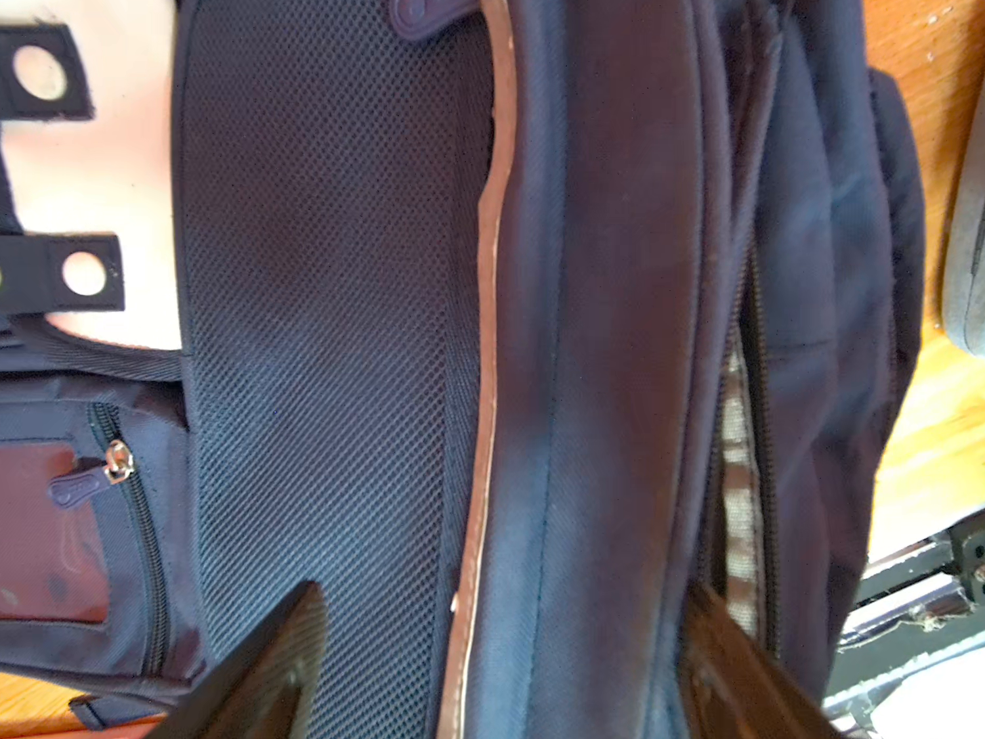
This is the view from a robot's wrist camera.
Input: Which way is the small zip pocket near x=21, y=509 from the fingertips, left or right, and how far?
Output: left: 200 mm
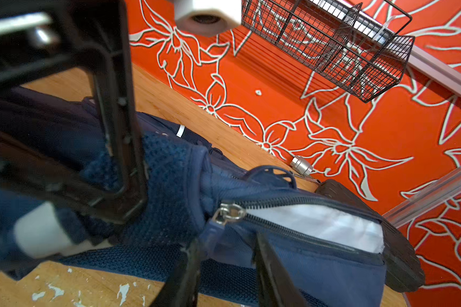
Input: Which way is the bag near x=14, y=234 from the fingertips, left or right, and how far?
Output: left: 68 mm
